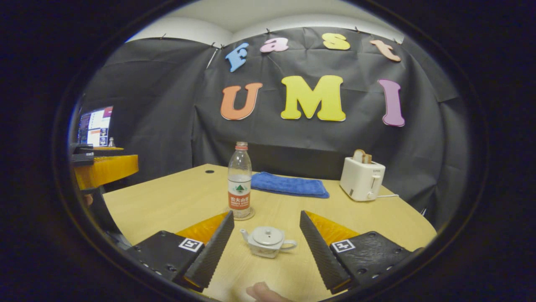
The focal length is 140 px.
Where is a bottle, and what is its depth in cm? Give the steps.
Position in the image: (239, 174)
Edges: (228, 180), (250, 180)
Span in the image = 250 - 228 = 22 px
Real span ≈ 5.1 cm
Distance = focal length × real span / span in the image = 140 × 5.1 / 22 = 32.5 cm
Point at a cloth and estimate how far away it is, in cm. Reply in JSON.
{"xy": [298, 187], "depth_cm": 55.0}
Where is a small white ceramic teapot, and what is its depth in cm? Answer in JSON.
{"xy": [265, 240], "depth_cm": 18.7}
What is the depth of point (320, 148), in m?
0.691
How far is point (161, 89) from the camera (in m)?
0.744
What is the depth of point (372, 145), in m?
0.558
